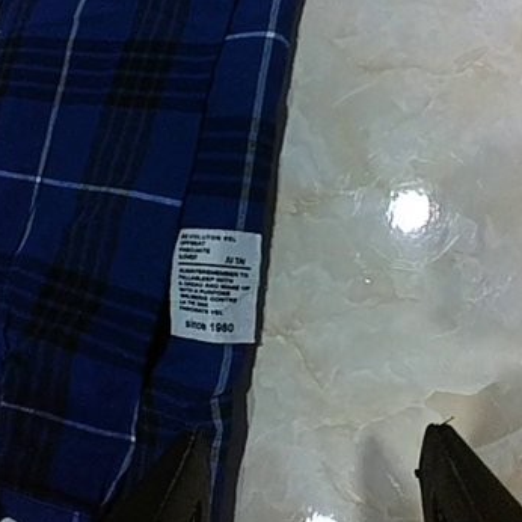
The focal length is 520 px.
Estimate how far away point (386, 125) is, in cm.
23.5
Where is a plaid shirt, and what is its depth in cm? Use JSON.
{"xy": [119, 107], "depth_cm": 25.0}
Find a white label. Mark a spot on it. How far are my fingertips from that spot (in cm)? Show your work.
Where the fingertips would meet: at (314, 453), depth ≈ 9.3 cm
White label: at (213, 261), depth ≈ 22.1 cm
Ahead = object depth − fingertip depth = 22.1 − 9.3 = 12.8 cm
Right of the fingertips ≈ -4.3 cm
Down from the fingertips ≈ -2.1 cm
Distance = √(ahead² + right² + down²) = √(12.8² + (-4.3)² + (-2.1)²) = 13.7 cm
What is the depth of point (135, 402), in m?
0.22
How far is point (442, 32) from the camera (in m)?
0.24
